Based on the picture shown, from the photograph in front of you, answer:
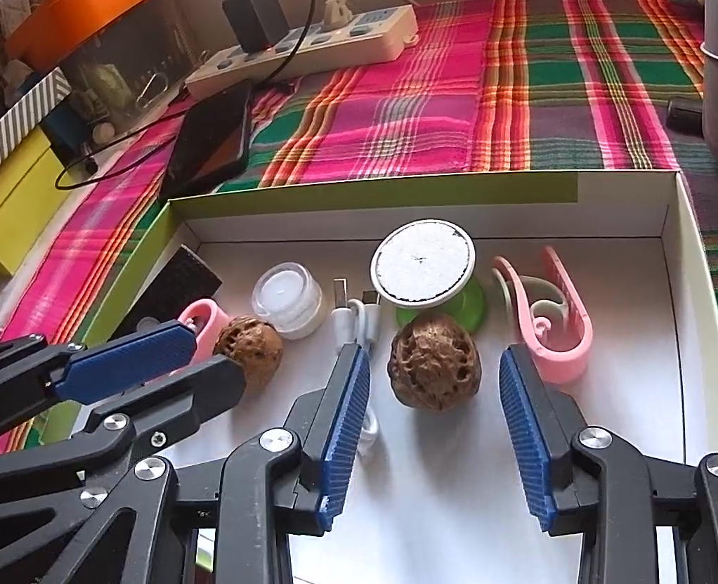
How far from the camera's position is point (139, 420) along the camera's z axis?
0.110 meters

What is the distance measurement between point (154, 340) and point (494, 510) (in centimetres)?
12.6

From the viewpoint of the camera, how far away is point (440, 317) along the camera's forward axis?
12.8cm

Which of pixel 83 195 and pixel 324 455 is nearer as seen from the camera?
pixel 324 455

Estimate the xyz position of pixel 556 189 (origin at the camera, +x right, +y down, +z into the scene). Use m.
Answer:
(0.069, -0.036, 0.137)

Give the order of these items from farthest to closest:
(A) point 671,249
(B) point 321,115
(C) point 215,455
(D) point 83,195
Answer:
(D) point 83,195 → (B) point 321,115 → (C) point 215,455 → (A) point 671,249

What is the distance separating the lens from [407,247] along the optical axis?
0.139 metres

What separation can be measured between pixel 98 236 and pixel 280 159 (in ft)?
0.594

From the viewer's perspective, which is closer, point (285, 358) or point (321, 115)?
point (285, 358)

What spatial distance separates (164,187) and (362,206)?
0.629ft

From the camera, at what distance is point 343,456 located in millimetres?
91

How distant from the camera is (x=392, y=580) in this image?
0.110 m

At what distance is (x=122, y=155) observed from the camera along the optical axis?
1.361 feet

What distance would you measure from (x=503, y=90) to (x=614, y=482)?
9.55 inches

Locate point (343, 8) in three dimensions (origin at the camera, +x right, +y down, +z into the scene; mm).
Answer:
(-23, -258, 337)

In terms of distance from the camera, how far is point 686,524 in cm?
5.8

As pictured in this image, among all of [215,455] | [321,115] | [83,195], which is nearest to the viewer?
[215,455]

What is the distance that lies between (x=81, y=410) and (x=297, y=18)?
19.57 inches

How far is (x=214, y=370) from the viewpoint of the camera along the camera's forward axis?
131 millimetres

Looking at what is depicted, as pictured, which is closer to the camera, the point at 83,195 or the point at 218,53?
the point at 83,195

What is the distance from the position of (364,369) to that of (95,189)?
1.331ft

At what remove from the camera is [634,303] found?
0.423 ft

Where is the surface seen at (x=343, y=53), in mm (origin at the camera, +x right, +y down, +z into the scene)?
(-19, -196, 321)
